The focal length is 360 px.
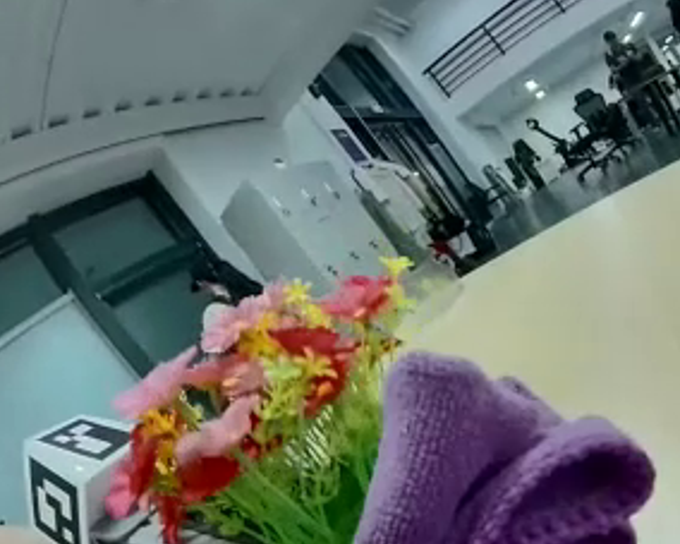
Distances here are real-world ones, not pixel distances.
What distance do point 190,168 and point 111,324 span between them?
1.254m

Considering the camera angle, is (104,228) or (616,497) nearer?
(616,497)

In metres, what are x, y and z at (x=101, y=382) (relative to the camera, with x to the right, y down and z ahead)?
(-1.516, 0.583, 2.070)

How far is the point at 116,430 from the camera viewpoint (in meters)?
0.233

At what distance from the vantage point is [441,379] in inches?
2.98

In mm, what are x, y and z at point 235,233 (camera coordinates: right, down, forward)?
(-727, -281, 2655)

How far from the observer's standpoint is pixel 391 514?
0.064 metres

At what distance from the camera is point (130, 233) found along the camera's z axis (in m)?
2.764

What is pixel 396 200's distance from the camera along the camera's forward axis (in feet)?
12.105

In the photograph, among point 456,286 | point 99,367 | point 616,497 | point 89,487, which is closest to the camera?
point 616,497

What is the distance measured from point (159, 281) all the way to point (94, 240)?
0.562 meters

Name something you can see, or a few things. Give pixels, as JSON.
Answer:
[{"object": "purple cloth", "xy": [465, 504]}]

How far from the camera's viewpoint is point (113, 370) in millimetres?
2151

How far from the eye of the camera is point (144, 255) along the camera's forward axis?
2.739 meters

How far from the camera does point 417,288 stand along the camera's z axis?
2.700 ft

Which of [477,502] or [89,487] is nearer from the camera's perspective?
[477,502]

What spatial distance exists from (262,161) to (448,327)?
2983 mm

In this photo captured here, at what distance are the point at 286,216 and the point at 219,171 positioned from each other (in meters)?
0.906
